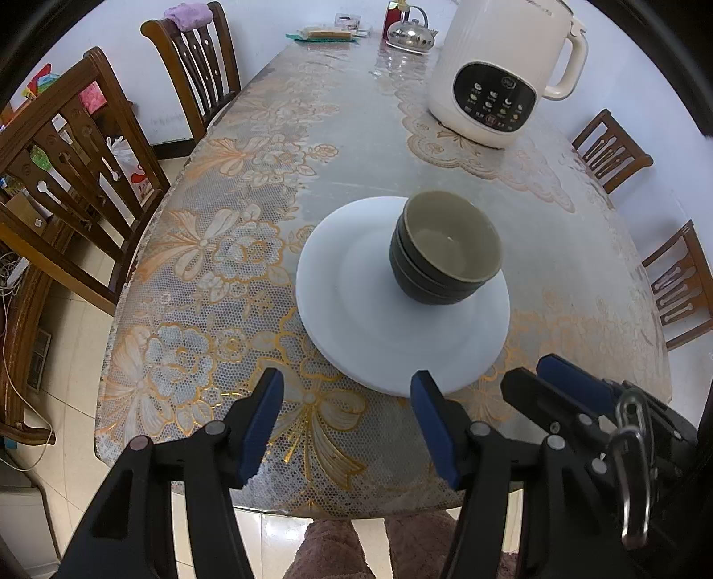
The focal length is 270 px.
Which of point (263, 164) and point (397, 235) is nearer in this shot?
point (397, 235)

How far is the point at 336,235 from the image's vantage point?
18.3cm

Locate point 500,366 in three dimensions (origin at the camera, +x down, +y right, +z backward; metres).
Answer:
(0.049, 0.122, -0.185)

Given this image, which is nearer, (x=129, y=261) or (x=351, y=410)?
(x=351, y=410)

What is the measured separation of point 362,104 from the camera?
1.064 feet

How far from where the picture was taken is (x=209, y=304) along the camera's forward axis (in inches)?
7.10

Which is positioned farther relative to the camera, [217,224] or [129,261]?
[129,261]

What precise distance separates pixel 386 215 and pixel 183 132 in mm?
1636

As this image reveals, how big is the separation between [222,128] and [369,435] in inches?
14.65

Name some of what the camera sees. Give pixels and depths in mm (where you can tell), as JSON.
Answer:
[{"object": "dining table", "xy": [338, 133], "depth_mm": 281}, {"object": "lace-patterned tablecloth", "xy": [200, 267]}, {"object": "metal teapot", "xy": [410, 33]}, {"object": "cream electric kettle-like appliance", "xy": [498, 75]}, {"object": "white plate", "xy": [356, 321], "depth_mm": 165}, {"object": "purple cloth", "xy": [190, 16]}]

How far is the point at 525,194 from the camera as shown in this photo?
0.937ft

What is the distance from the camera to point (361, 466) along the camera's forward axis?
0.488 feet

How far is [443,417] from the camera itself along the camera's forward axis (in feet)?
0.27

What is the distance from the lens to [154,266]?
0.614 ft

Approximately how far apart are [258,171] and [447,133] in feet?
0.89

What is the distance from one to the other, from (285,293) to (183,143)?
1.65m

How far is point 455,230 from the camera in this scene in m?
0.15

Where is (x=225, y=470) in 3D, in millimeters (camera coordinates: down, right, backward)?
(48, -35, -63)
